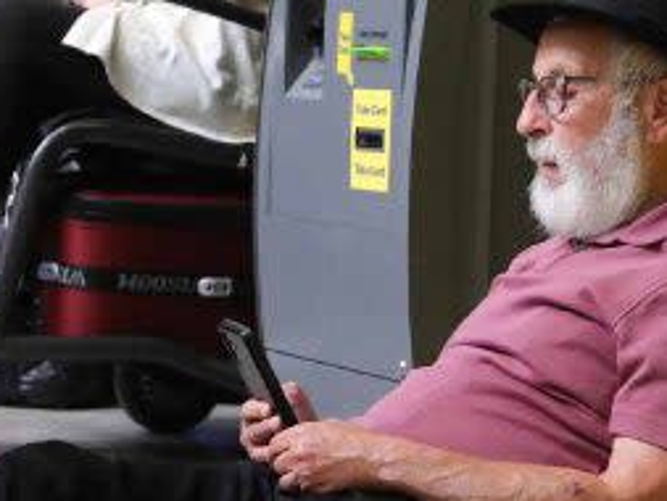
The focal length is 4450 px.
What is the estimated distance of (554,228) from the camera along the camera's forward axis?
455 cm

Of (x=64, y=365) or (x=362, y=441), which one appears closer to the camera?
(x=362, y=441)

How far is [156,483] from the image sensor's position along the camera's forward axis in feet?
14.5

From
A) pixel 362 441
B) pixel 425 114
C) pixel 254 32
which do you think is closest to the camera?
pixel 362 441

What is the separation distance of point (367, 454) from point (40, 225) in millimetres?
2972

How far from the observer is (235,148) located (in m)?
7.25

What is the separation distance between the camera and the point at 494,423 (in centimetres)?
439

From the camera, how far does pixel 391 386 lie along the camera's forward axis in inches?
244

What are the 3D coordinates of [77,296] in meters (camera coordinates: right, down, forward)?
(-0.42, 0.08, 7.24)

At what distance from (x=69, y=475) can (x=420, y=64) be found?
187 centimetres

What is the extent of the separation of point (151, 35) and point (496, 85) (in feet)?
3.85

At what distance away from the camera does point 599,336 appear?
14.3 ft

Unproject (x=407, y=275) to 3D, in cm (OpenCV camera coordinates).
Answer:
(10, 3, 610)

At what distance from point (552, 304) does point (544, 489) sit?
337 millimetres

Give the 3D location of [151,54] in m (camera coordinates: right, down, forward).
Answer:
(-0.29, -0.32, 7.19)

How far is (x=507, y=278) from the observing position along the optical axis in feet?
15.2

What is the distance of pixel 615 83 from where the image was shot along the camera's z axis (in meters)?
4.49

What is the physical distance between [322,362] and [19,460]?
2.21 m

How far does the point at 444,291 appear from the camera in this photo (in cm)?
613

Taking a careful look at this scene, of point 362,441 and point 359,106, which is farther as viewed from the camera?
point 359,106

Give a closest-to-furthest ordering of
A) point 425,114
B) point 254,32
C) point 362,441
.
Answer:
point 362,441
point 425,114
point 254,32

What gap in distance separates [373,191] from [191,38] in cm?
106

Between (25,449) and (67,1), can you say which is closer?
(25,449)
